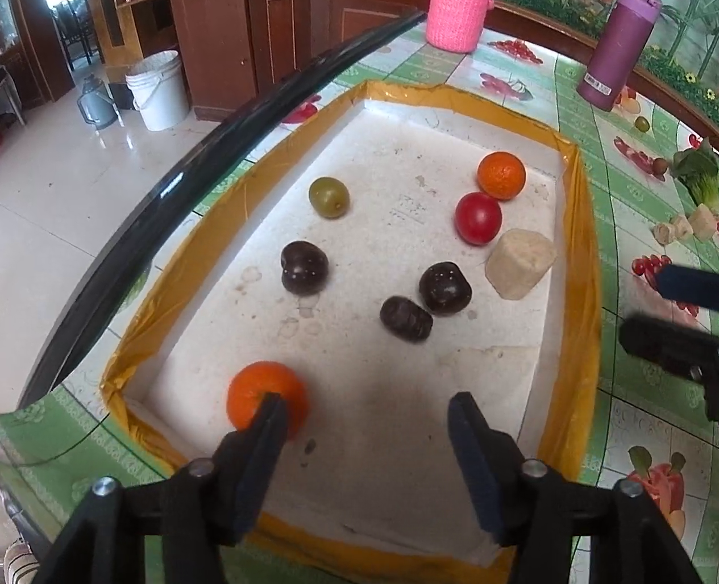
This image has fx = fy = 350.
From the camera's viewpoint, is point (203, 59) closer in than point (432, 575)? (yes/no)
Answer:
no
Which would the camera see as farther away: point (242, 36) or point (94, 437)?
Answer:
point (242, 36)
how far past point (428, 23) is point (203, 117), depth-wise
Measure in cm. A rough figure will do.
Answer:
~113 cm
